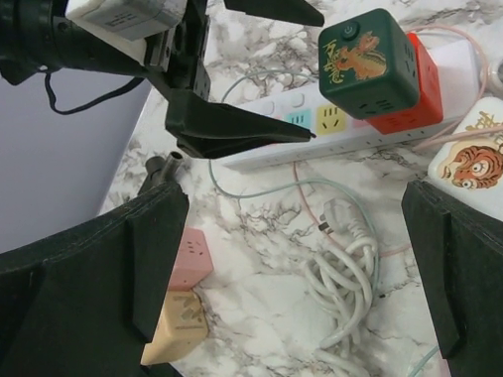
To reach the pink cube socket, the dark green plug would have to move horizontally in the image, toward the left.
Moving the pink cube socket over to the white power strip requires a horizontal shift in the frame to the right.
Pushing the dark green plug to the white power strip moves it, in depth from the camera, farther
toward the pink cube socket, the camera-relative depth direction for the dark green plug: farther
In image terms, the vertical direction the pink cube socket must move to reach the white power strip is up.
